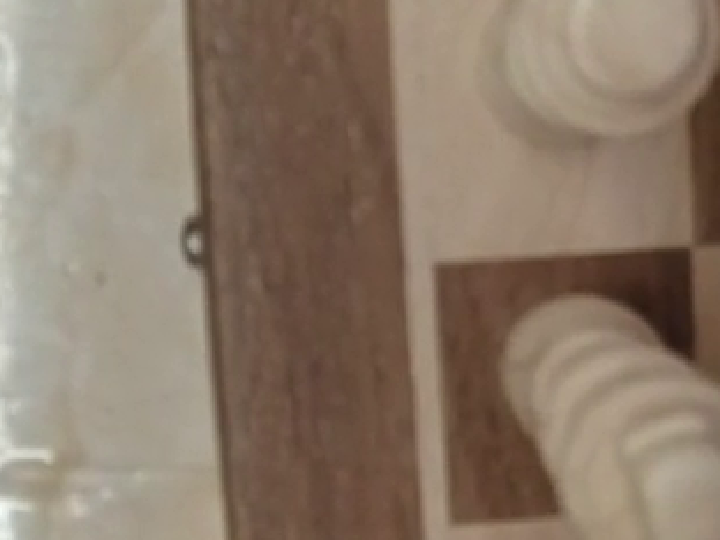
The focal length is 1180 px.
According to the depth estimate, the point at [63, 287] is 6.2 inches from the camera.
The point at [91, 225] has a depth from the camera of 6.2 inches.
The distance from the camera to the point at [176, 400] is 6.3 inches.
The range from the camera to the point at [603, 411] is 3.4 inches.
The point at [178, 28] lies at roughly 6.0 inches from the camera.
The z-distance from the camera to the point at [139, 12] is 6.0 inches.
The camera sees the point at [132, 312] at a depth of 6.2 inches.
